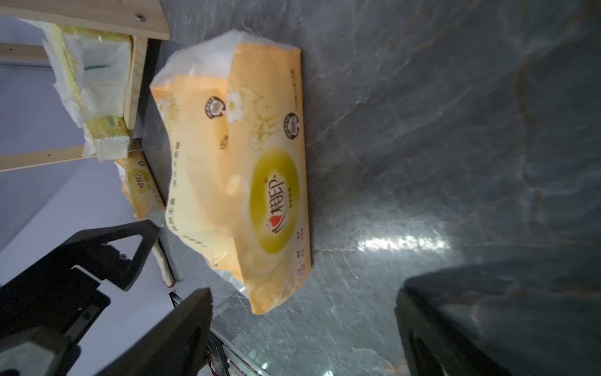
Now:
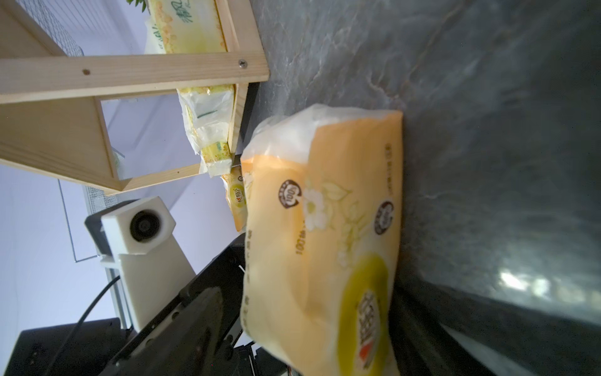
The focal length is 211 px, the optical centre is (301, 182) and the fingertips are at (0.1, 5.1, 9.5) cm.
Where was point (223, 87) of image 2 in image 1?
[118, 37]
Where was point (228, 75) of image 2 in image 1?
[124, 24]
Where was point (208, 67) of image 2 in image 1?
[100, 11]
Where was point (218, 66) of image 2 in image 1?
[112, 12]
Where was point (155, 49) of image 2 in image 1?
out of view
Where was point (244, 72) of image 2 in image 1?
[142, 25]
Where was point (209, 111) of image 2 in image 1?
[100, 64]
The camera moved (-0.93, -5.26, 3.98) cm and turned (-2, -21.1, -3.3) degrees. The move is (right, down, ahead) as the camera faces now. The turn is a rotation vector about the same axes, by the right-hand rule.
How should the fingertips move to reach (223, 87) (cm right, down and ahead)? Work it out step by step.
Same point in image 1: (118, 37)
Lens distortion: small, but non-square pixels can throw off triangulation
Estimated depth ≈ 17.0 cm
Right of the camera ≈ -6.3 cm
Down from the camera ≈ -7.2 cm
Offset = (right, down, depth) - fingertips = (-6.3, -7.2, 17.0) - (0.1, 5.1, 9.5) = (-6.4, -12.3, 7.5) cm
Would the fingertips close on that exact spot? no
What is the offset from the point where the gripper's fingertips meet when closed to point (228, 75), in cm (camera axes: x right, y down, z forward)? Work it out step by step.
Same point in image 1: (124, 24)
Lens distortion: small, but non-square pixels can throw off triangulation
Estimated depth ≈ 15.5 cm
Right of the camera ≈ -5.4 cm
Down from the camera ≈ -7.4 cm
Offset = (right, down, depth) - fingertips = (-5.4, -7.4, 15.5) - (0.1, 5.1, 9.5) = (-5.5, -12.5, 6.0) cm
Would the fingertips close on that exact spot? no
